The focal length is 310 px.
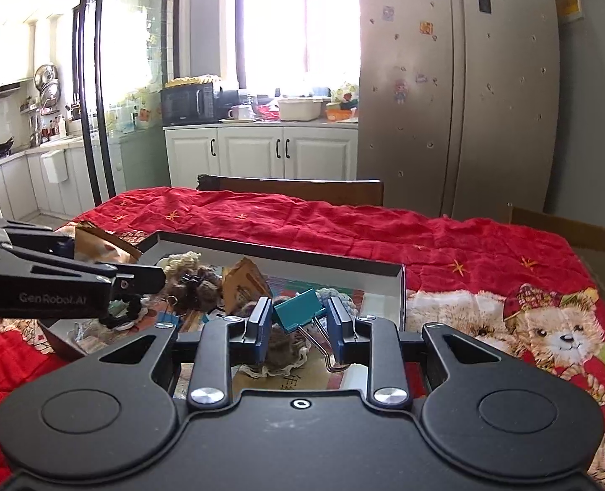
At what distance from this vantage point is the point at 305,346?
0.244 metres

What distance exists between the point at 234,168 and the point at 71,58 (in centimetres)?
284.2

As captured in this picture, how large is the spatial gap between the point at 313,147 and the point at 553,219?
1.381m

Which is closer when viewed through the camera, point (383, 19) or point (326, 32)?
point (383, 19)

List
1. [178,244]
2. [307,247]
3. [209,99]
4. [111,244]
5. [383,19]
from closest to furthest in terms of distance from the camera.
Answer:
1. [111,244]
2. [178,244]
3. [307,247]
4. [383,19]
5. [209,99]

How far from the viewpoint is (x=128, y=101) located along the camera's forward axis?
1.725 m

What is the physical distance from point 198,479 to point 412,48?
1.364 meters

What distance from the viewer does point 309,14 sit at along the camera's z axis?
1.741 metres

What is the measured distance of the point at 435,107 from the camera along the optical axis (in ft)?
3.625

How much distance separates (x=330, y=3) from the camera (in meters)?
1.661

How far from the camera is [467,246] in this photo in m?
0.420

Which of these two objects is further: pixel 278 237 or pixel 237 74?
pixel 237 74

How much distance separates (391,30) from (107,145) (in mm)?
1707

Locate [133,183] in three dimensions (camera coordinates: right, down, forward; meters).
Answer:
(-1.227, -0.439, 2.000)

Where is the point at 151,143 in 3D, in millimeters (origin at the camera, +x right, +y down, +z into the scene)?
(-1126, -744, 2039)

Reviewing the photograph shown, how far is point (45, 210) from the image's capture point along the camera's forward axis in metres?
2.603

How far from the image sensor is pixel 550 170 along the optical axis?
40.85 inches

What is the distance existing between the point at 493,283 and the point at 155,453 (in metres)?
0.391

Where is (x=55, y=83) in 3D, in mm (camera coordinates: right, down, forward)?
(-2965, -1889, 2467)

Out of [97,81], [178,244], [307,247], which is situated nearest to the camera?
[178,244]

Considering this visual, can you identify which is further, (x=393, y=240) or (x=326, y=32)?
(x=326, y=32)

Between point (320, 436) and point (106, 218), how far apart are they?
2.092 feet

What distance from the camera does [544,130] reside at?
3.204 feet
